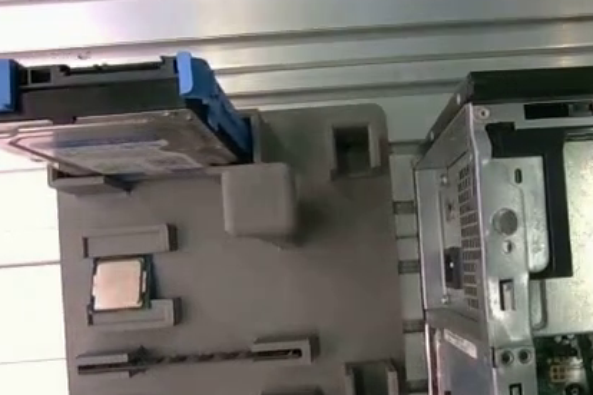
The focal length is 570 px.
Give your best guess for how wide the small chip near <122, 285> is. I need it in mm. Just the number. 35
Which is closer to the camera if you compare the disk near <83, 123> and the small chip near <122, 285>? disk
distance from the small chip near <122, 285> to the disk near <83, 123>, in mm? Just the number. 155
